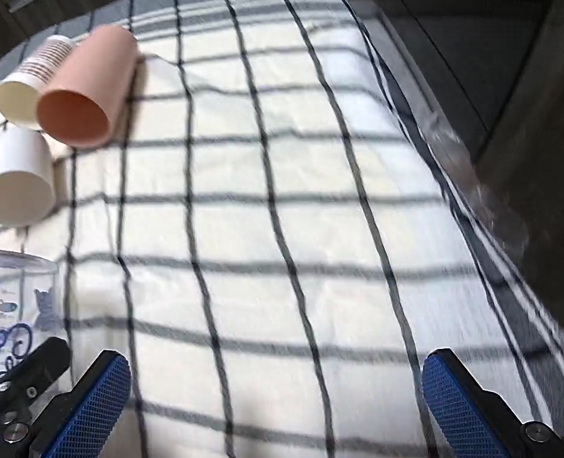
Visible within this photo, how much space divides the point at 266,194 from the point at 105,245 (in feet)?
0.401

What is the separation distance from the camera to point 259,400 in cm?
19.4

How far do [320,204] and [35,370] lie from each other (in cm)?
19.0

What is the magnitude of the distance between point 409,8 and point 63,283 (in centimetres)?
87.1

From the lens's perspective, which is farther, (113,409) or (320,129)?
(320,129)

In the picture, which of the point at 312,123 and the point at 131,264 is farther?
the point at 312,123

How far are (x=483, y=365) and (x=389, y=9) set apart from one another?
0.962 metres

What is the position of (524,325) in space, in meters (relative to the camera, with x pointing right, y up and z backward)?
(0.143, -0.055, -0.181)

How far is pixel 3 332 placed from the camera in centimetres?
13.6

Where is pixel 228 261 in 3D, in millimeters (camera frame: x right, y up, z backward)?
(-33, -20, -232)

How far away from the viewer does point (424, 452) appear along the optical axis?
0.532ft

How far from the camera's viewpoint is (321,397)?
0.621ft

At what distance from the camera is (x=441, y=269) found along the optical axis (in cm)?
20.8

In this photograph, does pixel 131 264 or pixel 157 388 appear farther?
pixel 131 264

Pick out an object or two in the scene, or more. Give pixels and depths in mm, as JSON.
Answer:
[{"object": "cloth", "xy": [270, 195], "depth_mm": 247}]

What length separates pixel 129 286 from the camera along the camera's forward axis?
23.3 centimetres

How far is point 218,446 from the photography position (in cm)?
18.4

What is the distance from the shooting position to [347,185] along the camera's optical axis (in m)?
0.243
